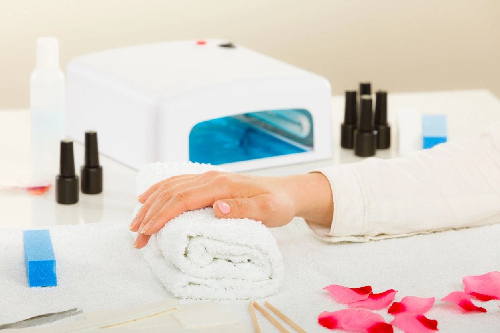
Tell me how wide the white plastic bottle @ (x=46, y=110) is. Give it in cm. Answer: 3.9 centimetres
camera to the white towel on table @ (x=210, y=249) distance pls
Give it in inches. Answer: The camera is 40.0 inches from the white towel on table @ (x=210, y=249).
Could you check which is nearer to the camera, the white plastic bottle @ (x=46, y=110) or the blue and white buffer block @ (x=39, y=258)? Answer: The blue and white buffer block is closer.
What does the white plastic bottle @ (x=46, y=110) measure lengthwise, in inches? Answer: About 7.0 inches, I think.
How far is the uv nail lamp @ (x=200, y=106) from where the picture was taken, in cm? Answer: I'd estimate 131.4 centimetres.
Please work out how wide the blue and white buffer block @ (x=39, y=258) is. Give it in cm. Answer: 3.0 centimetres
